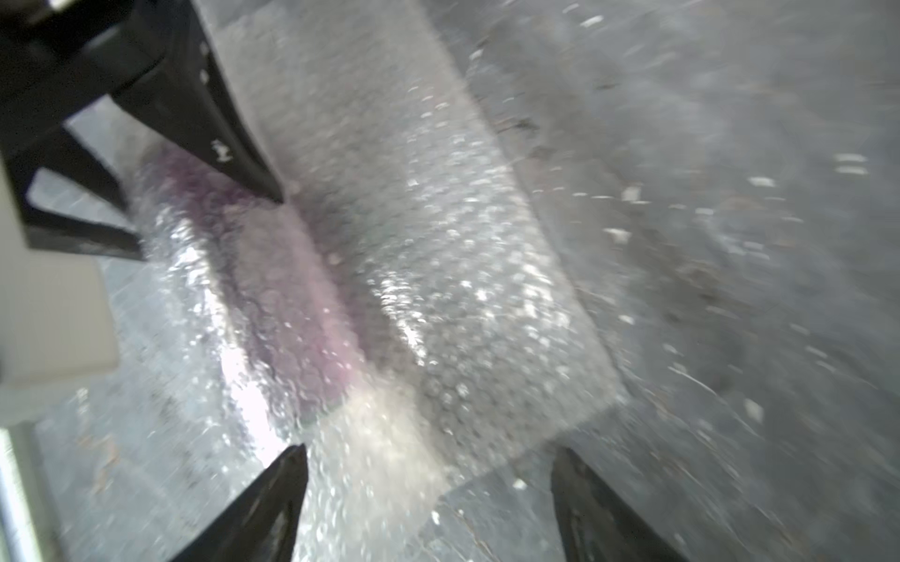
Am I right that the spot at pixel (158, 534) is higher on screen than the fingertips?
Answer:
no
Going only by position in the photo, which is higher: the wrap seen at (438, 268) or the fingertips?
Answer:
the wrap seen at (438, 268)
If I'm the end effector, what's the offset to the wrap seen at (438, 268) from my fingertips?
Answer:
0.0 cm right, 1.1 cm up and 10.9 cm forward
